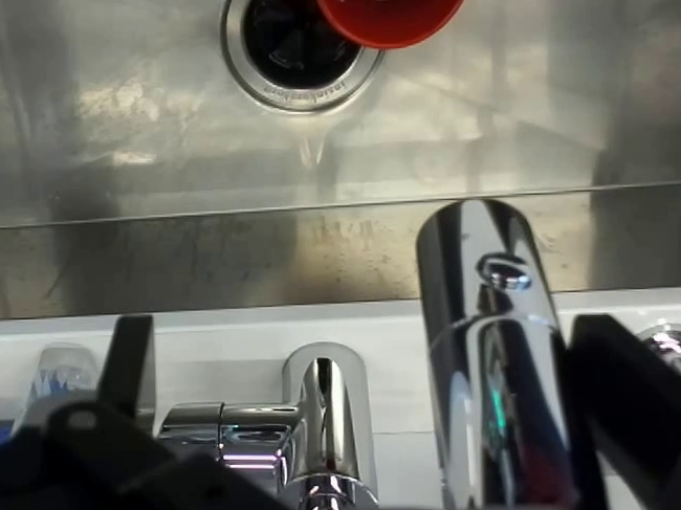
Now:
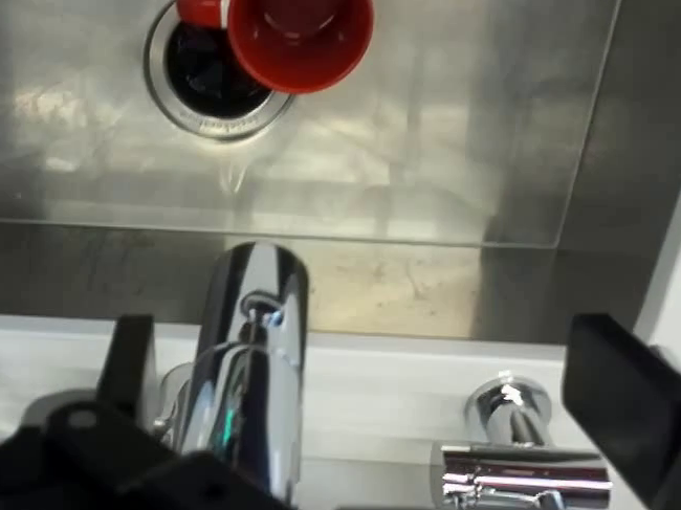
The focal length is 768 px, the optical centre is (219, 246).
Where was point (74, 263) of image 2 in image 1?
[173, 256]
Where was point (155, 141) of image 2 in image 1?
[240, 122]
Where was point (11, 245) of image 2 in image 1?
[106, 245]
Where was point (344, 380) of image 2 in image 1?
hidden
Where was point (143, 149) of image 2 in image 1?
[228, 131]
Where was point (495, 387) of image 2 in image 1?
[649, 337]
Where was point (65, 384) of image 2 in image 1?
[182, 380]
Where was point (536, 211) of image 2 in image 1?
[659, 145]
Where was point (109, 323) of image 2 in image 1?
[220, 312]
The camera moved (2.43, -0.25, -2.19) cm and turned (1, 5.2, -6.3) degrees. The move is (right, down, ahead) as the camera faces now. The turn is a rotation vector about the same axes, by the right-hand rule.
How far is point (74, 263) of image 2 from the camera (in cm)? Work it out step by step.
In image 1: (173, 256)
Lens distortion: small
Without the rotation = (173, 256) rotated by (-1, -5.2, 6.3) degrees = (101, 261)
Parallax in x = 101 − 74 = 27 px
Pixels from centre = 101 − 219 = -118 px
Depth = (focal length × move right − pixels from centre × move ahead) / parallax = (768 × 2.43 − (-118) × (-2.19)) / 27 = (1866.24 − 258.42) / 27 = 1607.82 / 27 = 59.5 cm
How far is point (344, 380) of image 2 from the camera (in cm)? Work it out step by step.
In image 1: hidden, so can't triangulate
Estimated depth ≈ 50.8 cm
